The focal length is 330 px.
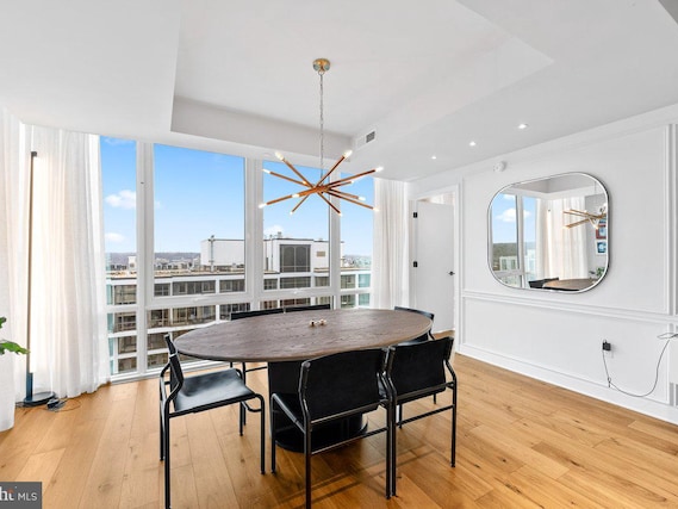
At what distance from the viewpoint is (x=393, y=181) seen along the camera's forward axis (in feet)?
16.4

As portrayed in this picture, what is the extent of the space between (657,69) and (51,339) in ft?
16.4

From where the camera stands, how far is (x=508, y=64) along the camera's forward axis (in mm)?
2211

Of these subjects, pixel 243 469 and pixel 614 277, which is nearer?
pixel 243 469

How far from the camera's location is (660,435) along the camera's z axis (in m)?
2.33

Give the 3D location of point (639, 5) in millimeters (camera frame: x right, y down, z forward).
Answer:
(1408, -1166, 1525)

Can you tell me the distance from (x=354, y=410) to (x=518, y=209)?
10.0 feet

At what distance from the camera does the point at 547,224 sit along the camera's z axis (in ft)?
11.3

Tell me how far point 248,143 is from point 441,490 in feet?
11.0

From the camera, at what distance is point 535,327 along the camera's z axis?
3473 mm

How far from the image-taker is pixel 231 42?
2259mm

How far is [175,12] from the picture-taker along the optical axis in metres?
1.60

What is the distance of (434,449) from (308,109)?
123 inches

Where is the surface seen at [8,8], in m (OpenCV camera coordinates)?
(-1.51, -1.13, 1.51)

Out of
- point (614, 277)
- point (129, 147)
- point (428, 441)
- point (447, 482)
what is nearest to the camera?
point (447, 482)

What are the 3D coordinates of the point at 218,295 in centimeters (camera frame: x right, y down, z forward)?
(-143, 49, 391)

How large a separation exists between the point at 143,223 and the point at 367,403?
9.88ft

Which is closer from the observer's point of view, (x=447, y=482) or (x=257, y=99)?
(x=447, y=482)

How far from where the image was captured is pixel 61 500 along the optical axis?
5.76ft

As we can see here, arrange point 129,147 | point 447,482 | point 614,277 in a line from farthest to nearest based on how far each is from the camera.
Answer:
point 129,147 > point 614,277 > point 447,482

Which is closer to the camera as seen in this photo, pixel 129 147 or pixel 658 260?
pixel 658 260

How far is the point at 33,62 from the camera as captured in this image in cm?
194

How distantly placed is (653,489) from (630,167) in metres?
2.36
